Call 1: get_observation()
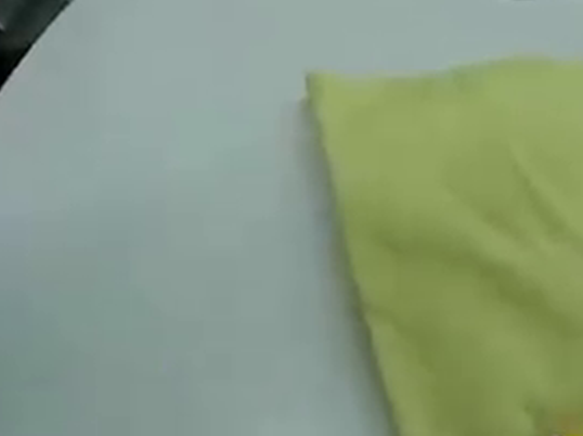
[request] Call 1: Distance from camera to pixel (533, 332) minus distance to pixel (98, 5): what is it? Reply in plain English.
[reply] I'd say -32.1 centimetres.
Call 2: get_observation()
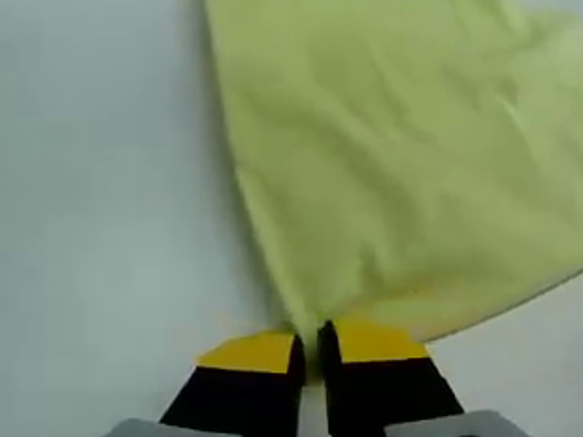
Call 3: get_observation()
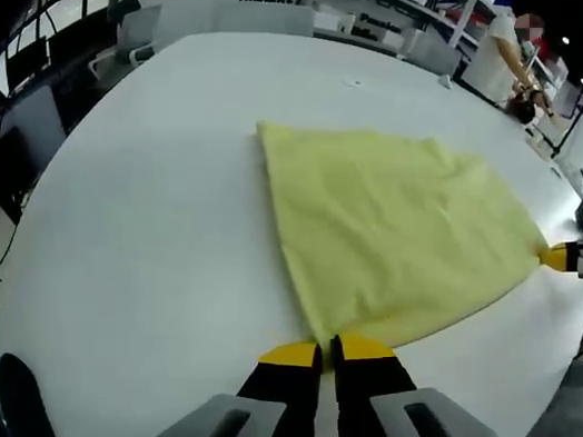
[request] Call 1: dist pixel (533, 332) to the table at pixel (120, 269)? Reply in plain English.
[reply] Just about 16.6 centimetres.
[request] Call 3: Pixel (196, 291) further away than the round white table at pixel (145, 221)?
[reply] Nope
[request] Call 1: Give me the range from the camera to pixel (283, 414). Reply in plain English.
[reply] The camera is 13.8 centimetres from pixel (283, 414).
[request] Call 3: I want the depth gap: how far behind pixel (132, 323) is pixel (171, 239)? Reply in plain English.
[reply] Roughly 3.9 centimetres farther from the camera.
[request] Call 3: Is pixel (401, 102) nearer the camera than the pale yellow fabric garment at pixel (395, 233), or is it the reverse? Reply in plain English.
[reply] Going with the pale yellow fabric garment at pixel (395, 233).
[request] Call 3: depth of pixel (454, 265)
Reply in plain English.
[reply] That's 14.6 centimetres.
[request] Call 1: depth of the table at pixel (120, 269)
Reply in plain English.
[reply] 19.1 centimetres.
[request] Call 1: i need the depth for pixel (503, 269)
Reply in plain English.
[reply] Maybe 14.5 centimetres.
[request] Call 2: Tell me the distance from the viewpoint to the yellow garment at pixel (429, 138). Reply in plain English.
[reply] Estimated at 16.5 centimetres.
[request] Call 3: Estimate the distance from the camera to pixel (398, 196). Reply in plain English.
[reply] Looks like 18.5 centimetres.
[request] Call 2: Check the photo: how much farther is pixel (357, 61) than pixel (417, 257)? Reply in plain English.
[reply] 4.0 centimetres.
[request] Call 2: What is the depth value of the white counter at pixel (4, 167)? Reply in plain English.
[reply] I'd estimate 13.1 centimetres.
